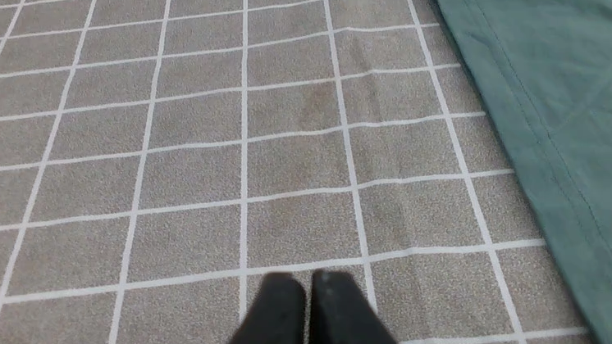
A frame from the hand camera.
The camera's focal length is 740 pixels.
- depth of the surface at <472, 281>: 27.8cm
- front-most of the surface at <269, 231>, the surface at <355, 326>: the surface at <355, 326>
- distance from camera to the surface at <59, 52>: 42.2cm
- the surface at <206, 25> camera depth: 42.7cm
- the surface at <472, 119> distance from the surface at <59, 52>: 23.7cm
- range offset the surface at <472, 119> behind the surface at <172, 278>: 5.2cm
